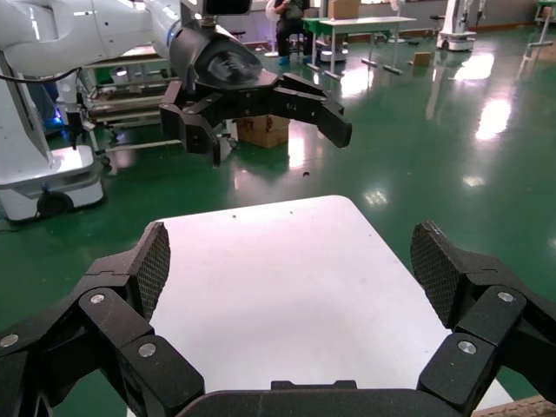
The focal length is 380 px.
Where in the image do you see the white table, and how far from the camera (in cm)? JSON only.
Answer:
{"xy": [284, 287], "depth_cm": 77.6}

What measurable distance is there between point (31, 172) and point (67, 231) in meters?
0.356

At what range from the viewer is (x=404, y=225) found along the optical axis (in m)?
1.852

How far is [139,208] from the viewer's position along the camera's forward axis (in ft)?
6.881

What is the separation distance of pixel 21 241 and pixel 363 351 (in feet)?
6.251

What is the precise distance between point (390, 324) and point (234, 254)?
36.9 cm

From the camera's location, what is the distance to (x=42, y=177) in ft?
6.349

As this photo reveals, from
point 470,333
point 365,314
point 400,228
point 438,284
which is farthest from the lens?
point 400,228

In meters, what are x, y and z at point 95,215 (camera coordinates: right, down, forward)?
(-1.021, 0.036, 2.069)

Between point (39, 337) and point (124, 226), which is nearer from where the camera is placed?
point (39, 337)

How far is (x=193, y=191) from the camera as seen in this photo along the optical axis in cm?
223.1

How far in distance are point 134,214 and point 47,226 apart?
1.516 ft

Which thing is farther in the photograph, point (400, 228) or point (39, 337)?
point (400, 228)

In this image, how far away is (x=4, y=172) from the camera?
1.856 metres

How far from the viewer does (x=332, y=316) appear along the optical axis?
2.323 feet

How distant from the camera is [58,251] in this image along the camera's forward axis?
179.6 cm

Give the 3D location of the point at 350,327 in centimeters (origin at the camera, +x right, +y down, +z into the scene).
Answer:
(13.0, 21.6, 68.6)

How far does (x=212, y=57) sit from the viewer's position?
1.161 feet
